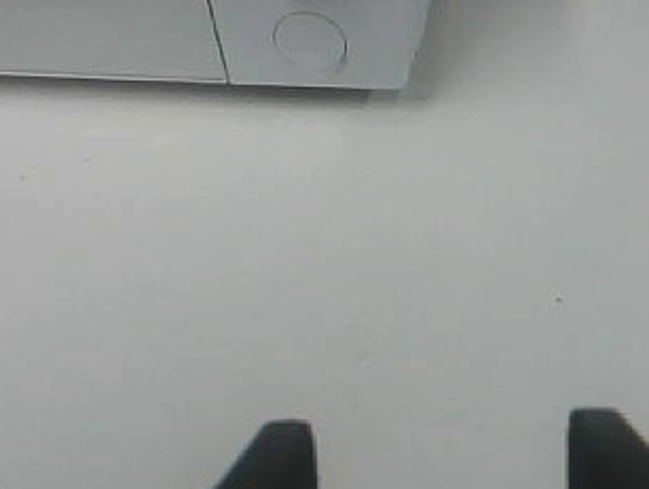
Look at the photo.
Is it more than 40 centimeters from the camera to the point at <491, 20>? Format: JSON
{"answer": true}
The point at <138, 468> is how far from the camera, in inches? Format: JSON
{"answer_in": 16}
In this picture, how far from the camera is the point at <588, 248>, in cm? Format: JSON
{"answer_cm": 46}
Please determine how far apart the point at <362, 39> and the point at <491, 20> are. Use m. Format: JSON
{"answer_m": 0.11}
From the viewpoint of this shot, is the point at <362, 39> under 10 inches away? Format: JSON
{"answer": false}
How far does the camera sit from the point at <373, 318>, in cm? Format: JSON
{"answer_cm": 45}
